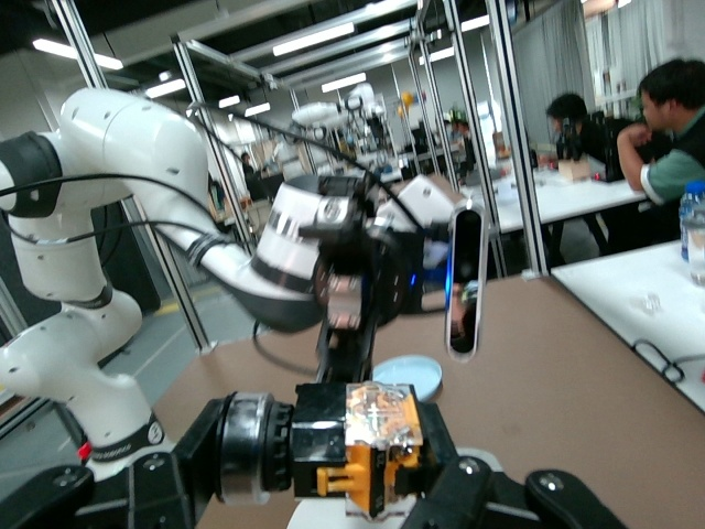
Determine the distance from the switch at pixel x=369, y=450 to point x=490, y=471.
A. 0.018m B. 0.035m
B.
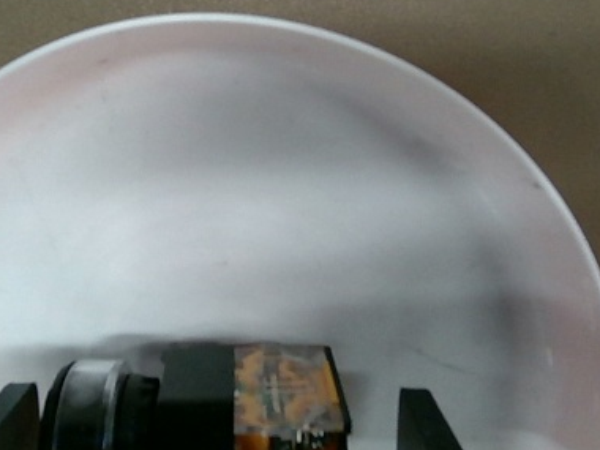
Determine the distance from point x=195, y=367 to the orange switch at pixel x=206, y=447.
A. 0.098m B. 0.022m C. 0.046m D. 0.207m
B.
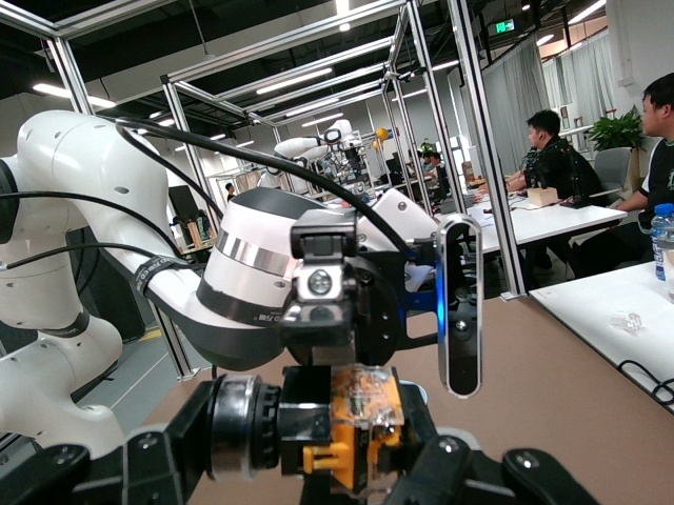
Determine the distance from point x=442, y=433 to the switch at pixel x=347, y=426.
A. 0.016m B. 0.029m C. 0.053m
B.
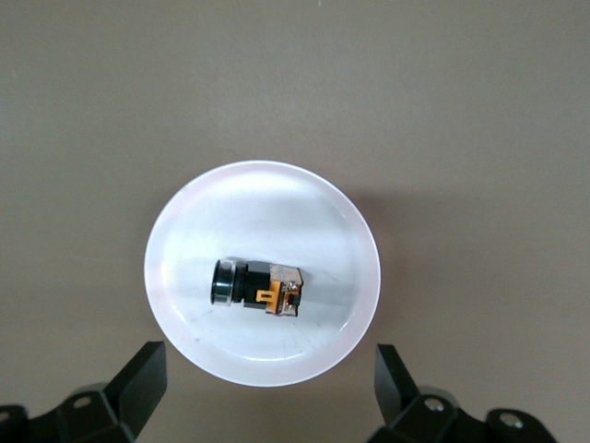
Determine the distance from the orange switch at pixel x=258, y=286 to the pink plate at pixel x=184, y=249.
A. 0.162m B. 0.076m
B.
